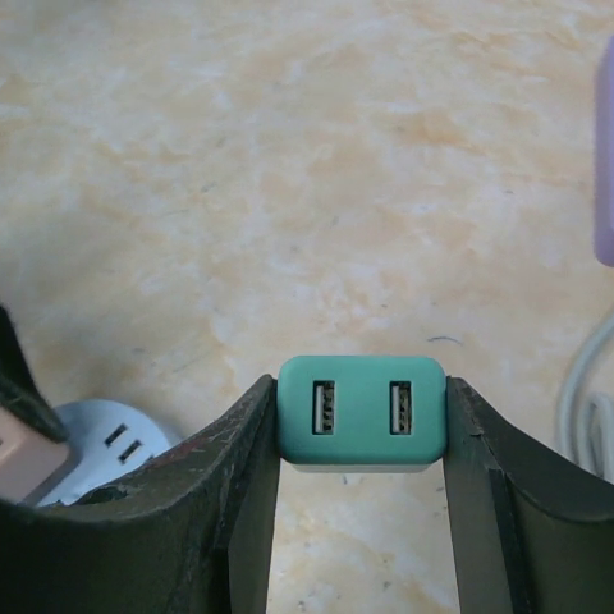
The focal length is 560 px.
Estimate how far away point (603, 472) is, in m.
0.257
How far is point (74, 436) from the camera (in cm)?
27.1
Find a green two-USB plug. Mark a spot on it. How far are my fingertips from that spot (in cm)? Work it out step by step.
Where the fingertips would meet: at (370, 387), depth ≈ 14.9 cm
Green two-USB plug: at (360, 403), depth ≈ 12.9 cm
Forward = object depth − fingertip depth = 12.9 − 14.9 = -2.0 cm
Right of the fingertips ≈ -0.2 cm
Down from the fingertips ≈ 0.1 cm
Total distance = √(forward² + right² + down²) = √((-2.0)² + (-0.2)² + 0.1²) = 2.0 cm
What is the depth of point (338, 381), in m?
0.130
